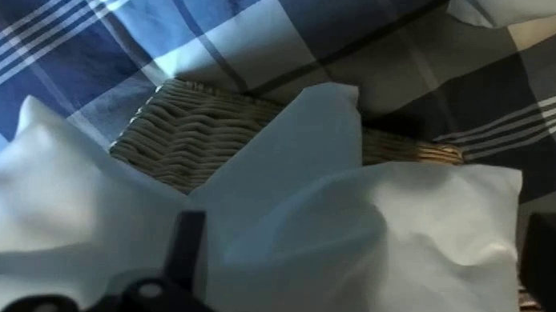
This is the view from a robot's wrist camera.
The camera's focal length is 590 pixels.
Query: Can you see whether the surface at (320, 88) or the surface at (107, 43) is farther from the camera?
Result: Between the surface at (320, 88) and the surface at (107, 43), the greater distance from the camera belongs to the surface at (107, 43).
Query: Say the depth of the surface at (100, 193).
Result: The z-distance from the camera to the surface at (100, 193) is 20 centimeters.
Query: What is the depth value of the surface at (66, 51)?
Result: The camera's distance to the surface at (66, 51) comes out to 56 centimeters.
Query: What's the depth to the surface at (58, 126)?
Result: Seen from the camera, the surface at (58, 126) lies at a depth of 22 centimeters.
